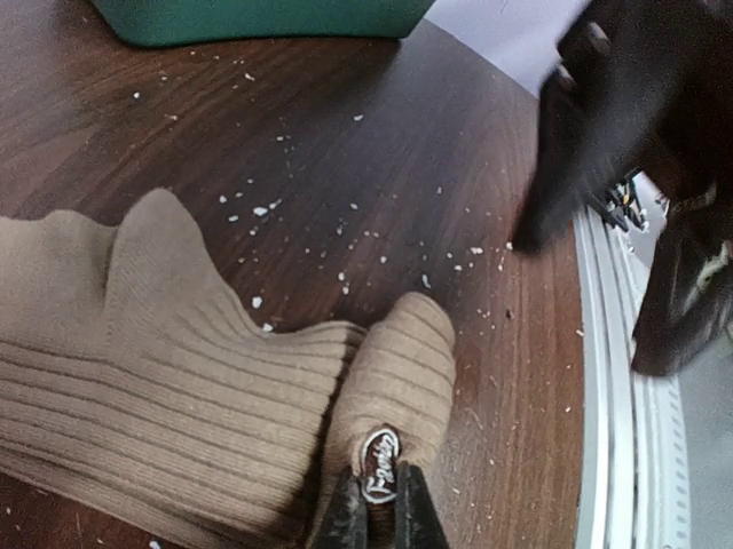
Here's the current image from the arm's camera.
By my estimate, the spot at pixel 344,136 is 19.5 cm from the camera.
The estimated depth of the spot at pixel 444,143 from the camera is 24.6 cm.
The camera sees the spot at pixel 92,156 at a depth of 11.7 cm.
The range from the camera to the spot at pixel 142,220 is 9.8 cm.
The scene depth at the spot at pixel 168,116 is 14.6 cm.
A string stretched from the spot at pixel 344,136 to the spot at pixel 168,116 would measure 9.1 cm.
Between the spot at pixel 538,61 and the spot at pixel 592,57, the nearer to the camera turns out to be the spot at pixel 592,57.
Taking depth into account, the spot at pixel 142,220 and the spot at pixel 444,143 are 20.2 cm apart.
